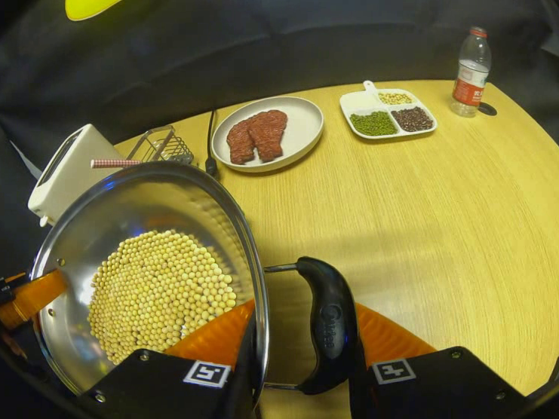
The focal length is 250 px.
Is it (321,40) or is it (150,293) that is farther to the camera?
(321,40)

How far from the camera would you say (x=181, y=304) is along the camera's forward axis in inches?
6.98

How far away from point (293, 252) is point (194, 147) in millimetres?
330

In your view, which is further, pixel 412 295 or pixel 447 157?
pixel 447 157

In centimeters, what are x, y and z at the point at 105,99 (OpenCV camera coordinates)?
(-45.4, -30.9, 43.6)

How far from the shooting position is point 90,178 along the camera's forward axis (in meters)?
0.35

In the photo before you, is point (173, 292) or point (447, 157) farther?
point (447, 157)

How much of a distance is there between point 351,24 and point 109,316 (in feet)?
2.12

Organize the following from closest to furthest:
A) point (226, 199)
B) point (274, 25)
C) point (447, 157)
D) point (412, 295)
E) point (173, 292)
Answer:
1. point (226, 199)
2. point (173, 292)
3. point (412, 295)
4. point (447, 157)
5. point (274, 25)

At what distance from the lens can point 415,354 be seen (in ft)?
0.23

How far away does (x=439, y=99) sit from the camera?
384mm

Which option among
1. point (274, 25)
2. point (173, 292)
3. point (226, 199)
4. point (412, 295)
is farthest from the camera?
point (274, 25)

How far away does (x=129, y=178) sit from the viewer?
0.19 m

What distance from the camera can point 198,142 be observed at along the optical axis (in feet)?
1.54

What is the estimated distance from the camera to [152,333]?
16.3cm

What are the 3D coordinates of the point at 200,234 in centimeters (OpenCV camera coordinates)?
(-7.1, 2.6, 20.9)

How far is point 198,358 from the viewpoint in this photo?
7.6 cm

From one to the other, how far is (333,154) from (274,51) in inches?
11.62

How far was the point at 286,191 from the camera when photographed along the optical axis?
0.35 metres

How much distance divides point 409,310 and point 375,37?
1.820ft

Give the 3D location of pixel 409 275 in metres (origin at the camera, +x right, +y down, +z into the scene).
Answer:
(0.145, 0.086, 0.236)

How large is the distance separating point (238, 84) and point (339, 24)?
273 millimetres

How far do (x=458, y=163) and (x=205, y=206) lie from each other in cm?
35.8
